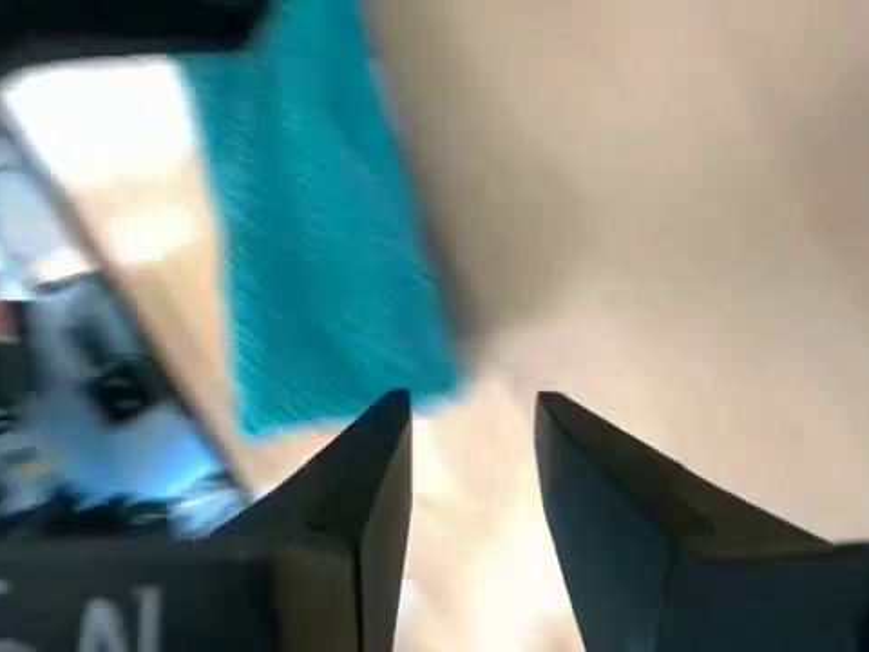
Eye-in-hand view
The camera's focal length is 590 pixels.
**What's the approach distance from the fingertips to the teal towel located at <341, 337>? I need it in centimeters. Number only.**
5.5

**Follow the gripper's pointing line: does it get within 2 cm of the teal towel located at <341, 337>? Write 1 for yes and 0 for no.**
0

